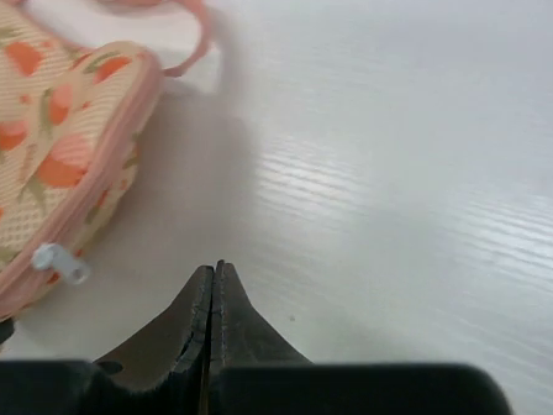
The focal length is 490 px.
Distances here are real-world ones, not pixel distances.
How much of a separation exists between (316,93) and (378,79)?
31mm

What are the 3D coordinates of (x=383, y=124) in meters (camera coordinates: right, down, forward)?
(0.053, -0.041, 0.248)

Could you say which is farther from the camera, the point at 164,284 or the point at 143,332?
the point at 164,284

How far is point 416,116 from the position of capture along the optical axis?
24.5cm

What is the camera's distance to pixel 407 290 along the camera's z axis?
23.5 cm

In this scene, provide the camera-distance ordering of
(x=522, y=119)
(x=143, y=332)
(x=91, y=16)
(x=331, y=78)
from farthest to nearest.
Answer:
(x=91, y=16) > (x=331, y=78) > (x=522, y=119) > (x=143, y=332)

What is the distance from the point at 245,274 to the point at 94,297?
94mm

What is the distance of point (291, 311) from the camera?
0.25 m

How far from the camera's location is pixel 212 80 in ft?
0.90

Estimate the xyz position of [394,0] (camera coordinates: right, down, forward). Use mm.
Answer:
(60, -105, 255)

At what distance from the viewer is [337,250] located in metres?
0.25

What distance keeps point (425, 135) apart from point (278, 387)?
0.23m

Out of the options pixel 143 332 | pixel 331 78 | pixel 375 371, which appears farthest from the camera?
pixel 331 78

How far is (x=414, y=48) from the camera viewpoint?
0.25m

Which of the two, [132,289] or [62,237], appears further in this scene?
[132,289]

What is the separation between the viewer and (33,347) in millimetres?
283

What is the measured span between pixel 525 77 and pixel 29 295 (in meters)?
0.24

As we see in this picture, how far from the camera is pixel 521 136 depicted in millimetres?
232

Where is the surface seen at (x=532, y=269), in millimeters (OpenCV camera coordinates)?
(112, 28, 224)

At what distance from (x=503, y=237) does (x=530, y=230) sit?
0.038 feet

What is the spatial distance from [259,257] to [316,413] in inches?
8.81

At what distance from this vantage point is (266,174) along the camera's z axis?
10.24 inches
